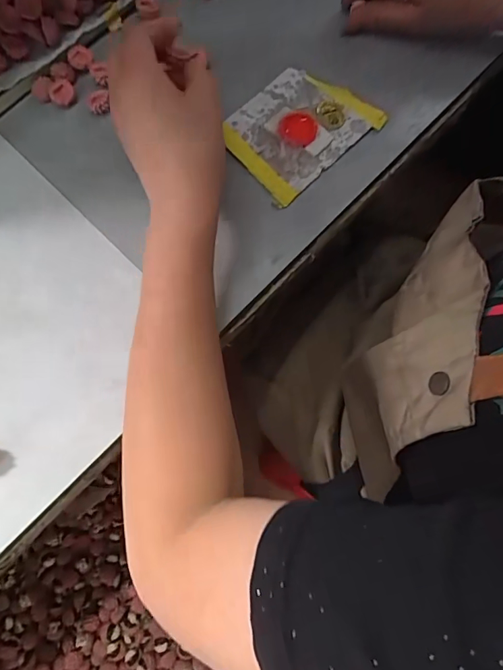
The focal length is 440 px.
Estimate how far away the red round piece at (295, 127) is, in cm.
35.3
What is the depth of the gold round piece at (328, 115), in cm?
36.0
